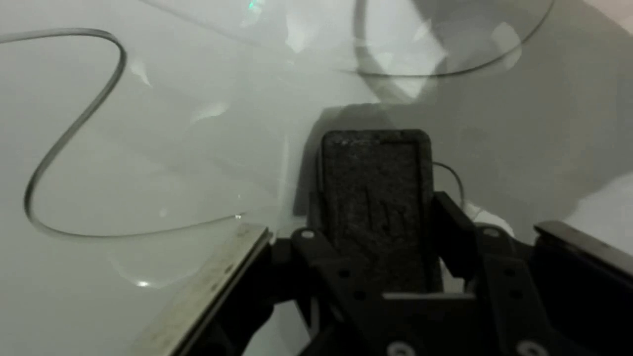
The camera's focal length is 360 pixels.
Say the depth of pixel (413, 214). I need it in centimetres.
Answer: 16.3 cm.
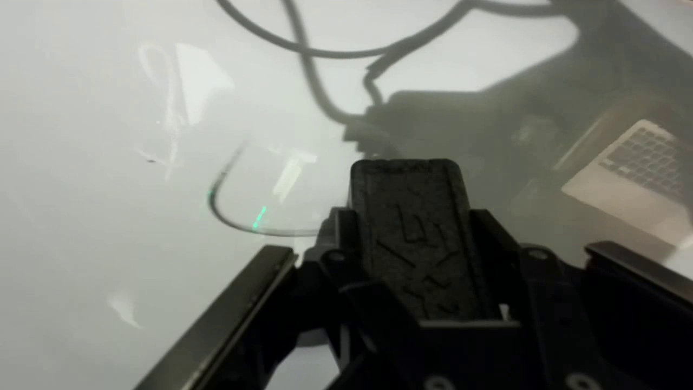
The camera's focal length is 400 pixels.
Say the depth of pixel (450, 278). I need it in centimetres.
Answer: 14.4 cm.
